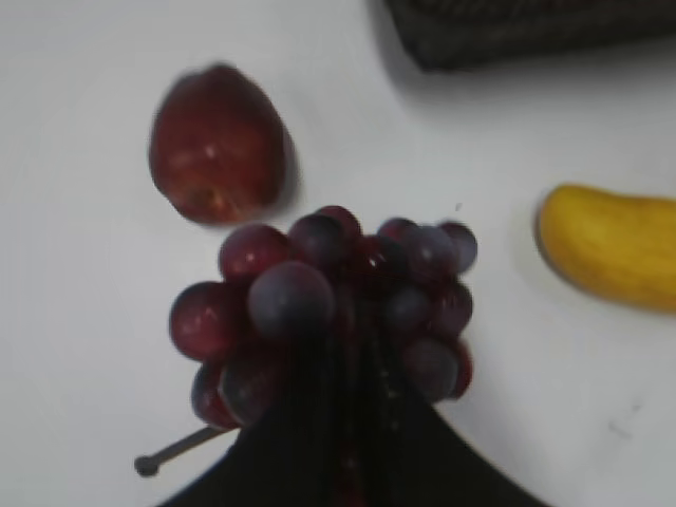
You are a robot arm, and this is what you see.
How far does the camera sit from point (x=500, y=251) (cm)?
Approximately 34 cm.

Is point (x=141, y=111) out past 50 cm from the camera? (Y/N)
N

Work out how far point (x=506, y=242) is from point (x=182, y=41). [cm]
Estimated: 25 cm.

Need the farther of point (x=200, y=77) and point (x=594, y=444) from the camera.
Point (x=200, y=77) is further away.

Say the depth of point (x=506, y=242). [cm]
It's roughly 34 cm from the lens.

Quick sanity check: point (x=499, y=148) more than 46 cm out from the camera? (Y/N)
N

